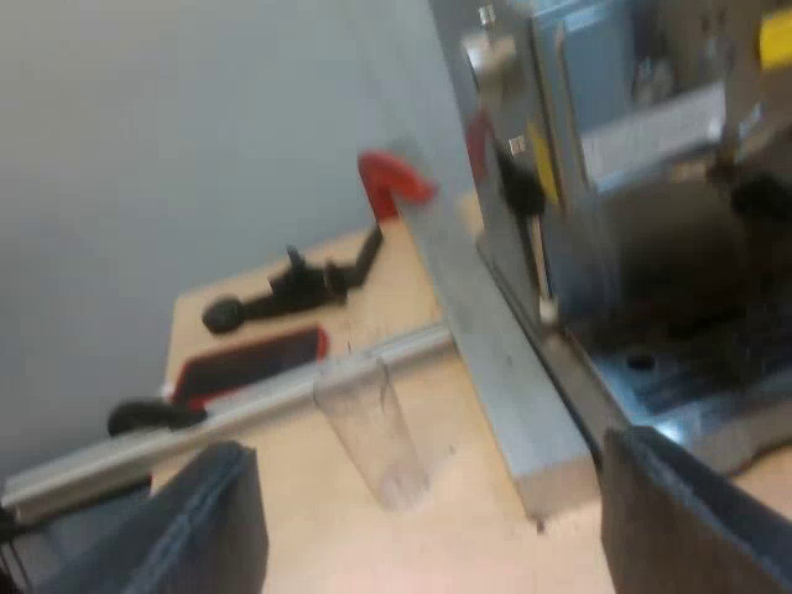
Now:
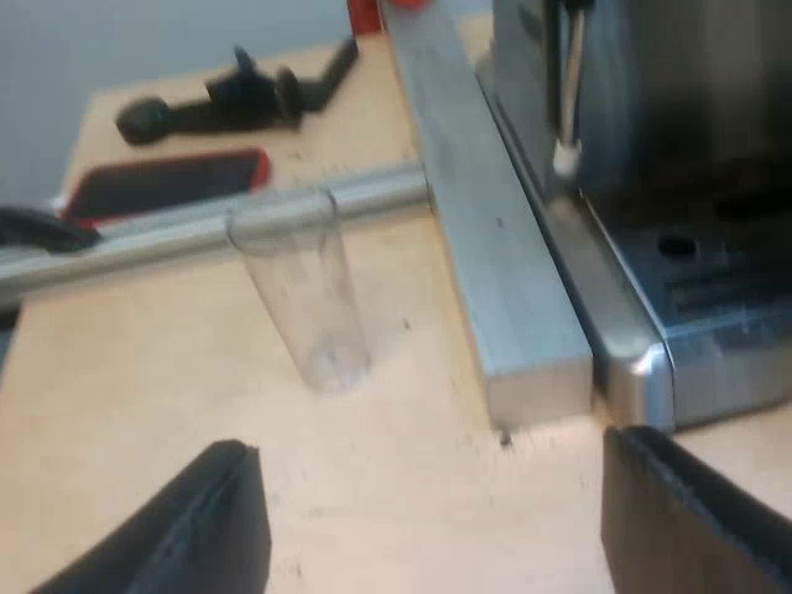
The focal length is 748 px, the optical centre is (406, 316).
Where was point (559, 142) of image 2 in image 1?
[541, 299]
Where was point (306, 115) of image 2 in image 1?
[349, 290]
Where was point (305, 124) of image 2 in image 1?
[349, 298]
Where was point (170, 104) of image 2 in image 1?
[242, 299]
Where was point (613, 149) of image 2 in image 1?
[583, 296]
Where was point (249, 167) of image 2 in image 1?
[312, 341]
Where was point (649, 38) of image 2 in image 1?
[590, 221]
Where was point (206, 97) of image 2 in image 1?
[269, 290]
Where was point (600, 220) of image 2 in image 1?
[583, 350]
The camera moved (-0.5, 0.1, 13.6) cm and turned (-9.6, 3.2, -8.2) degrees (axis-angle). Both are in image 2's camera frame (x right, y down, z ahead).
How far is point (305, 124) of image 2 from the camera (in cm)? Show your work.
In image 1: (349, 298)
Lens distortion: small
Corrected for the turn = (349, 298) rotated by (9.6, -3.2, 8.2) degrees = (318, 160)
Parallax in y = 160 - 124 = 36 px
Pixels from centre = 160 - 316 = -156 px
Depth = (focal length * move down - pixels from centre * move ahead) / parallax = (748 * 0.1 - (-156) * 13.6) / 36 = (74.8 - (-2121.6)) / 36 = 2196.4 / 36 = 61.0 cm
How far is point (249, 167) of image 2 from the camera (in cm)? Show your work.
In image 1: (312, 341)
Lens distortion: small
Corrected for the turn = (312, 341) rotated by (9.6, -3.2, 8.2) degrees = (275, 198)
Parallax in y = 198 - 167 = 31 px
Pixels from centre = 198 - 316 = -118 px
Depth = (focal length * move down - pixels from centre * move ahead) / parallax = (748 * 0.1 - (-118) * 13.6) / 31 = (74.8 - (-1604.8)) / 31 = 1679.6 / 31 = 54.2 cm
